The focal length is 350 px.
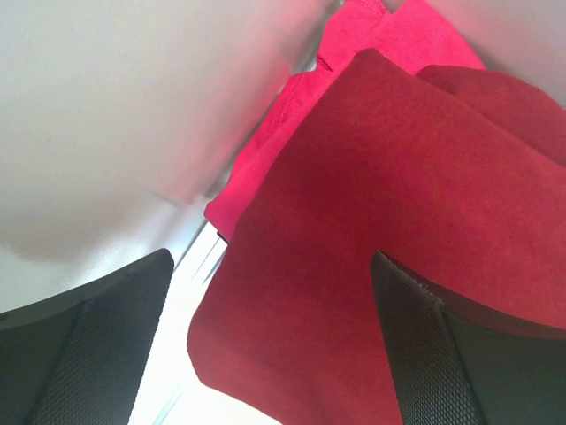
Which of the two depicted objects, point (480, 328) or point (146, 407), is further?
point (146, 407)

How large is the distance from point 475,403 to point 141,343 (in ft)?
0.324

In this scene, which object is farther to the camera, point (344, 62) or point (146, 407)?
point (146, 407)

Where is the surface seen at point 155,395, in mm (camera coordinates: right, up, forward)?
(-100, -141, 270)

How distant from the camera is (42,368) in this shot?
0.070 meters

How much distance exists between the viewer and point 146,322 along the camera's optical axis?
121 millimetres

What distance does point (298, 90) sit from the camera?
0.255 meters

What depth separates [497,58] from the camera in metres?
0.203

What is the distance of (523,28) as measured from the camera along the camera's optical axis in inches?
7.11

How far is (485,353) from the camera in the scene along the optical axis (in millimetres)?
64

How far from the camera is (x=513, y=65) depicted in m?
0.199

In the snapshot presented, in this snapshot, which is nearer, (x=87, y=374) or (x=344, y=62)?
(x=87, y=374)

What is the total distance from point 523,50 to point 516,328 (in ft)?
0.611

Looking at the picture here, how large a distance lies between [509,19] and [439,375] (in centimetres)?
19.2

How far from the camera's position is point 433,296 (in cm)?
9.3

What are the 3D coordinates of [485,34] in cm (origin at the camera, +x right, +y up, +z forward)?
(11.5, 10.3, 19.5)
